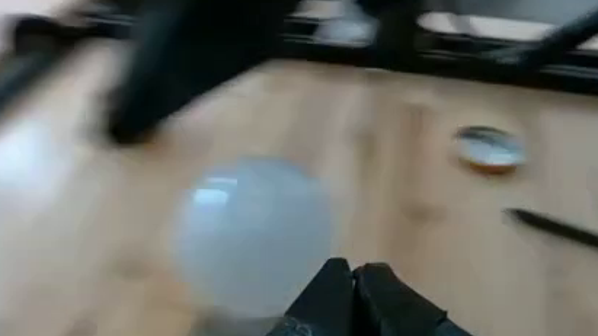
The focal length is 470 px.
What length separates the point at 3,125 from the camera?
1.433 ft

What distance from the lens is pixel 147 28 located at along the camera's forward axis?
0.173 meters

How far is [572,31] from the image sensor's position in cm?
46.3

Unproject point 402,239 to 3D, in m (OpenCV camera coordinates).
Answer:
(0.074, 0.051, 0.334)

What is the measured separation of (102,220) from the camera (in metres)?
0.345

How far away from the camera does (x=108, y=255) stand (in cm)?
32.0

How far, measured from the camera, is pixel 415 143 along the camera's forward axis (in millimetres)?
424

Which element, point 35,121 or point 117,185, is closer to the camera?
point 117,185

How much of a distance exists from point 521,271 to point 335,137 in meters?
0.192

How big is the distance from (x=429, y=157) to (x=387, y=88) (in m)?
0.120

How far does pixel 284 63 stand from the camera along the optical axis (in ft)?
1.758

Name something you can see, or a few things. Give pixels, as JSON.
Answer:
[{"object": "lightbulb", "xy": [253, 234]}]

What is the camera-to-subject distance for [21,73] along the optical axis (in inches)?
19.19

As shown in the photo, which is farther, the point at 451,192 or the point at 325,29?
the point at 325,29

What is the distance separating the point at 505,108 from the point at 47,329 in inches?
17.17

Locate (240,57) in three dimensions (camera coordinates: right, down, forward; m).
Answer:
(-0.022, -0.042, 0.186)

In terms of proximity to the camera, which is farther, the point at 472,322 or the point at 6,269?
the point at 6,269

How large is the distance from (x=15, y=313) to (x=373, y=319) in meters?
0.284
